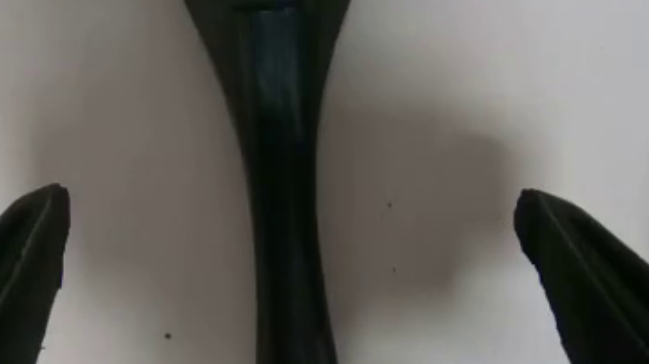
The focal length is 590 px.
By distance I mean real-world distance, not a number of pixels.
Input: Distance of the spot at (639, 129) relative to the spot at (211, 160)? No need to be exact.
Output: Roughly 12 cm.
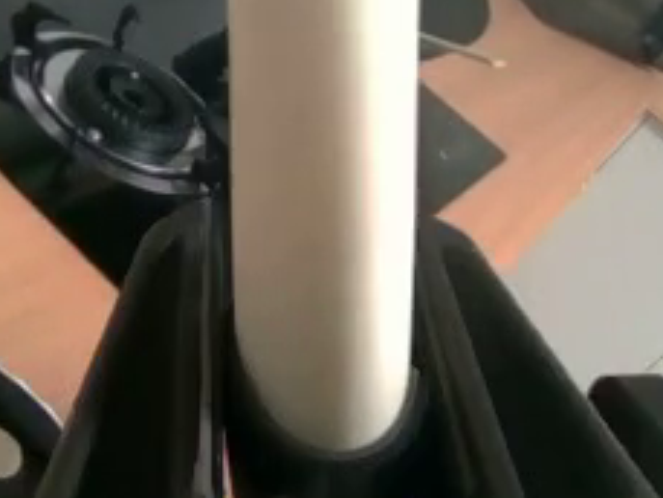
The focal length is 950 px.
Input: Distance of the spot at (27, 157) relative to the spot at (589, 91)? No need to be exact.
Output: Roughly 104 cm.
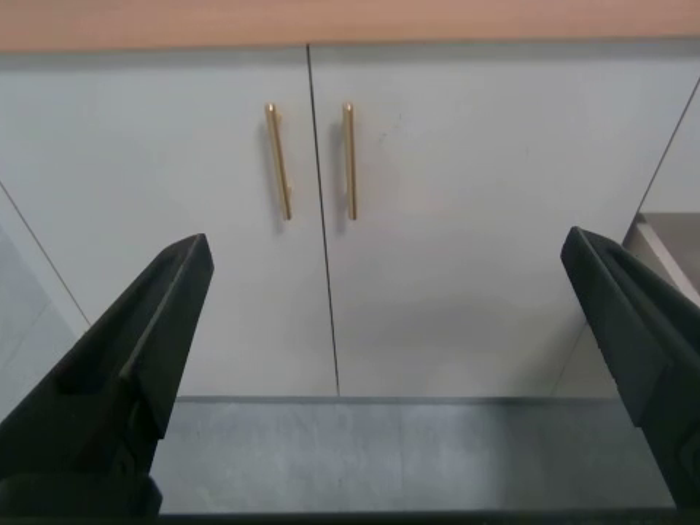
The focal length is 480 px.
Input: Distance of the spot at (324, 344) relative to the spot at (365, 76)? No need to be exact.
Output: Roughly 49 cm.
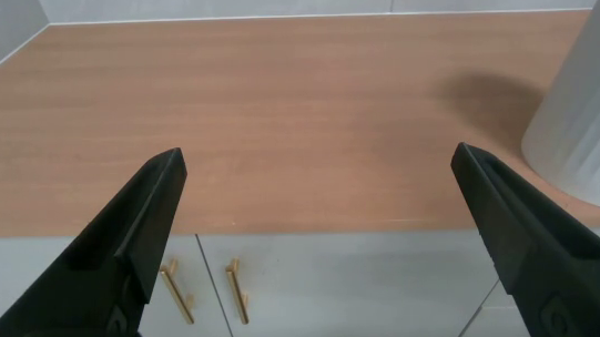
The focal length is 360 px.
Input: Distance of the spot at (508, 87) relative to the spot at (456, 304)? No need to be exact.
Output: Roughly 37 cm.
